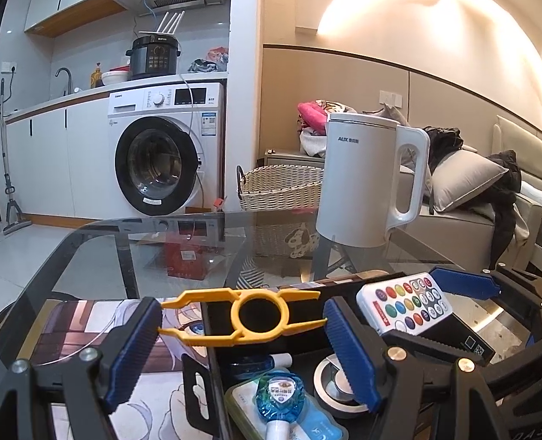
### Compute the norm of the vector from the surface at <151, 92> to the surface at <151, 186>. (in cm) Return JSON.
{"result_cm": 47.5}

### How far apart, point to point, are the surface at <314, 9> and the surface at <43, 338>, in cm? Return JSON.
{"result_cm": 207.8}

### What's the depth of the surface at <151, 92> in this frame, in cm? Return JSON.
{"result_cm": 106.5}

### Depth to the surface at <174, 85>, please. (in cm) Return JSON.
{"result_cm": 106.5}

